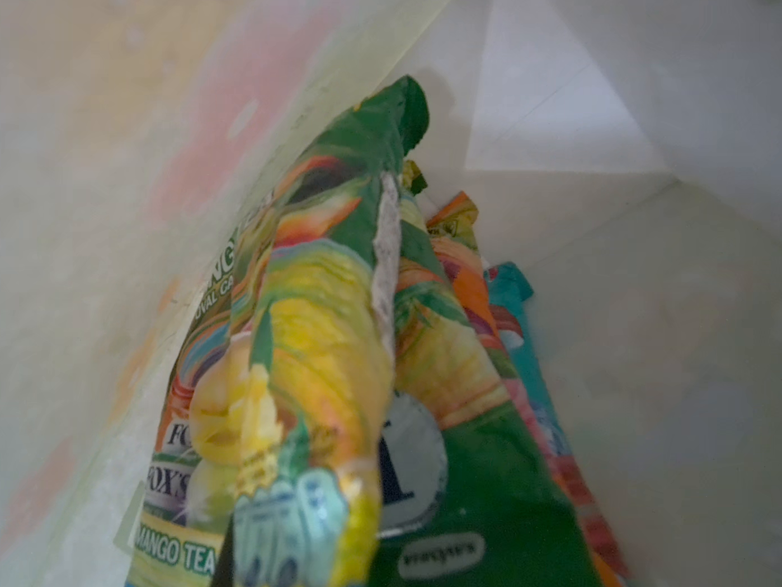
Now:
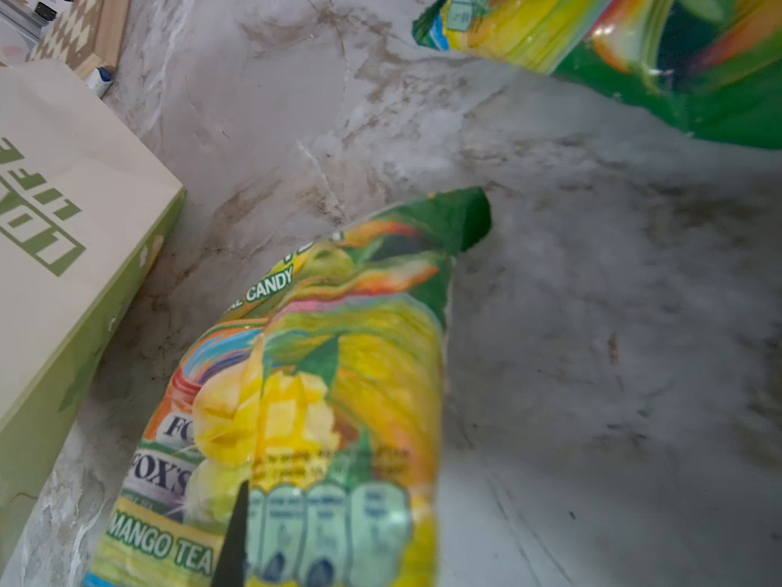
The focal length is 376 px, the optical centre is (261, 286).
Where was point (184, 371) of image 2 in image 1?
moved
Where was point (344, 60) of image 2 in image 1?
out of view
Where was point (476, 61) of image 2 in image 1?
out of view
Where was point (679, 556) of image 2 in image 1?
out of view
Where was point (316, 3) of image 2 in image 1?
out of view
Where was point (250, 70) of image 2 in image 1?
out of view
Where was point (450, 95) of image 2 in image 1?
out of view
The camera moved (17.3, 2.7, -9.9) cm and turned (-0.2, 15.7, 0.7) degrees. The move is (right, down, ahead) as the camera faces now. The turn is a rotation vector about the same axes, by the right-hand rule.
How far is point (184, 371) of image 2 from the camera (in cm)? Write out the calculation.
Same point in image 1: it moved, so can't triangulate
Estimated depth ≈ 12.7 cm
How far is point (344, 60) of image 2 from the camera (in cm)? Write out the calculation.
Same point in image 1: out of view, so can't triangulate
Estimated depth ≈ 21.2 cm
